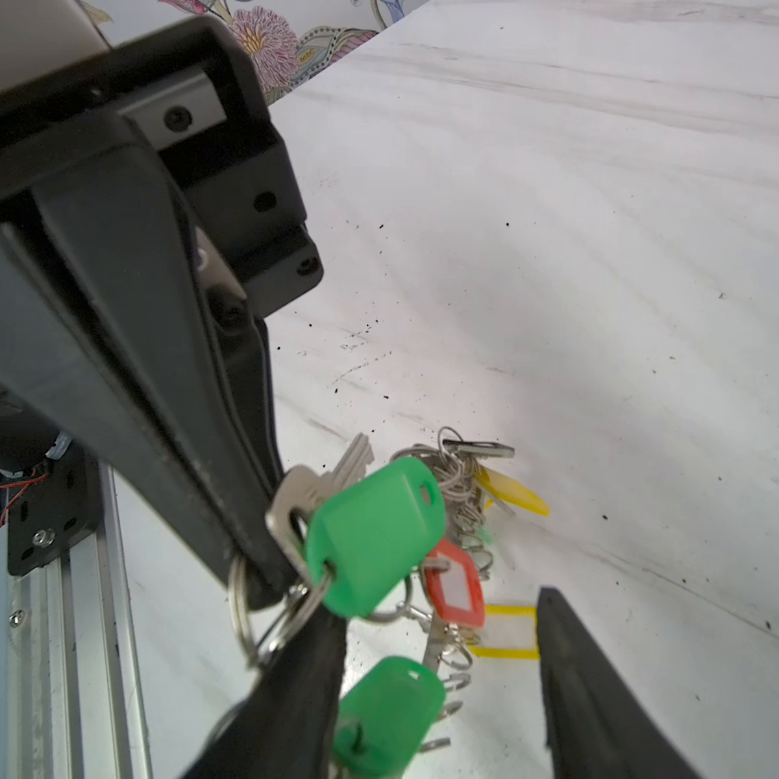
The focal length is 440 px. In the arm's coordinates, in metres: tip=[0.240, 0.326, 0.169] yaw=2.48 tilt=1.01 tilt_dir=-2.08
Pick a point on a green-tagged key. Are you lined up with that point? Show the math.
Green-tagged key: at (376, 528)
Going straight down, the gripper lands at: (503, 629)
Error right in the image: about -0.007 m
Error up in the image: about 0.014 m
Image right, in the arm's axes = (cos(yaw), sin(yaw)) = (cos(2.48), sin(2.48)) = (-0.789, 0.614)
Image up, in the arm's axes = (-sin(yaw), cos(yaw)) = (-0.614, -0.789)
Move = error right * image right + error up * image up = -0.007 * (-0.789, 0.614) + 0.014 * (-0.614, -0.789) = (-0.003, -0.015) m
Goal = tip + move = (0.240, 0.326) + (-0.003, -0.015) = (0.237, 0.311) m
Length of the move = sqrt((-0.003)^2 + (-0.015)^2) = 0.015 m
Lined up (within 0.02 m)? 0.015 < 0.02, so yes
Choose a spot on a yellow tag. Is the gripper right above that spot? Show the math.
Yellow tag: at (506, 493)
Going straight down, the gripper lands at: (503, 629)
Error right in the image: about 0.007 m
Error up in the image: about 0.064 m
Image right, in the arm's axes = (cos(yaw), sin(yaw)) = (cos(2.48), sin(2.48)) = (-0.789, 0.614)
Image up, in the arm's axes = (-sin(yaw), cos(yaw)) = (-0.614, -0.789)
Move = error right * image right + error up * image up = 0.007 * (-0.789, 0.614) + 0.064 * (-0.614, -0.789) = (-0.045, -0.046) m
Goal = tip + move = (0.240, 0.326) + (-0.045, -0.046) = (0.195, 0.280) m
Length of the move = sqrt((-0.045)^2 + (-0.046)^2) = 0.064 m
Lined up (within 0.02 m)? 0.064 >= 0.02, so no
